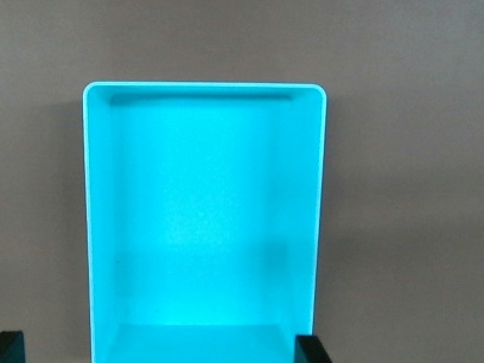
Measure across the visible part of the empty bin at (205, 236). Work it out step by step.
Physical size ~ 24.2 cm
Edges: (87, 230), (318, 230)
Size in the image = 318 - 87 = 231 px
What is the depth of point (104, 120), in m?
0.52
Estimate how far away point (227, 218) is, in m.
0.56
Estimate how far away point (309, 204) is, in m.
0.49
